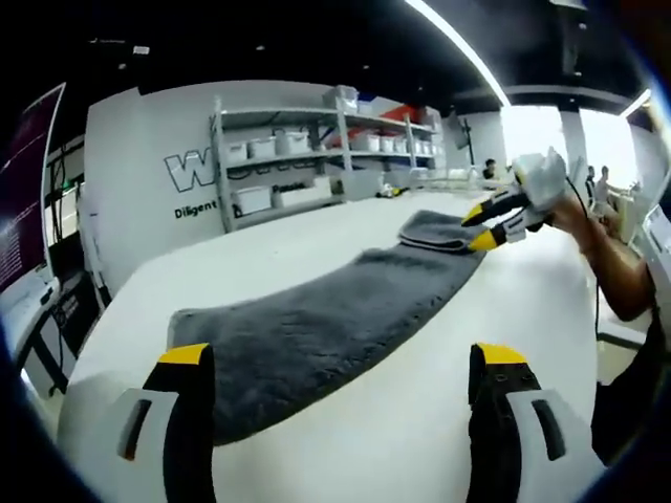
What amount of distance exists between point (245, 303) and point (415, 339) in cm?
22.1

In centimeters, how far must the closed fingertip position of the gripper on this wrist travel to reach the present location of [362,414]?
6.4

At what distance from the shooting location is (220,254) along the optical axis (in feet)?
1.983

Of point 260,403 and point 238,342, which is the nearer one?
point 260,403

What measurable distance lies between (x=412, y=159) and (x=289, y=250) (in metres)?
3.591

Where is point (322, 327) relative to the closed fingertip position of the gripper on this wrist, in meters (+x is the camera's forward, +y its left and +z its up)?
(0.093, 0.016, -0.027)

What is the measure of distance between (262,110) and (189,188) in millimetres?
1197

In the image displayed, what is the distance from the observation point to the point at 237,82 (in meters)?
2.103

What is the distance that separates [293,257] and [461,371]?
40.0 cm

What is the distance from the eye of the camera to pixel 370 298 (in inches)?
10.29

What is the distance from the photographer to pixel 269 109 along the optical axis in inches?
76.84

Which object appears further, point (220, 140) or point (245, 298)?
point (220, 140)

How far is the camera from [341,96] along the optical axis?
2.467 metres

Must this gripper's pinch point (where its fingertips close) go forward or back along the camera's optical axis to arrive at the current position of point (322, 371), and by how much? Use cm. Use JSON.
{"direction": "forward", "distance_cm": 3.2}

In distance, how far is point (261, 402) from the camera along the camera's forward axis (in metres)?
0.126

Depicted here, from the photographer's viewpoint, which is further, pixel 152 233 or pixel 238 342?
pixel 152 233

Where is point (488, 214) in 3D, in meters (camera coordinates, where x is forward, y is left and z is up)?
(0.299, -0.238, 0.060)

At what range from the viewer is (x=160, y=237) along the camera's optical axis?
1.901 meters

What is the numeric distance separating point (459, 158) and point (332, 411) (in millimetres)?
5867

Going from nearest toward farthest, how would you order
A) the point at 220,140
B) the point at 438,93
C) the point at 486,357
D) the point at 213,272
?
the point at 486,357, the point at 213,272, the point at 220,140, the point at 438,93

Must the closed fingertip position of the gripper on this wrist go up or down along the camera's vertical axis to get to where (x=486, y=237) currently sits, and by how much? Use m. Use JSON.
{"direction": "up", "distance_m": 0.072}

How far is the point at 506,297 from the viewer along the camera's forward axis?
0.695 feet

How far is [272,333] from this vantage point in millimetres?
213

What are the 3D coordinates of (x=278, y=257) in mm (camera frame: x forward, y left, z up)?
(491, 140, -13)

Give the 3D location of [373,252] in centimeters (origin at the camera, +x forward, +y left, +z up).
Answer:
(37.5, -5.7, -0.1)

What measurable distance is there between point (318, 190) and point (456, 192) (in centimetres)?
186.3

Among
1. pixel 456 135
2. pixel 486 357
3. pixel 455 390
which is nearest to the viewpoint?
pixel 486 357
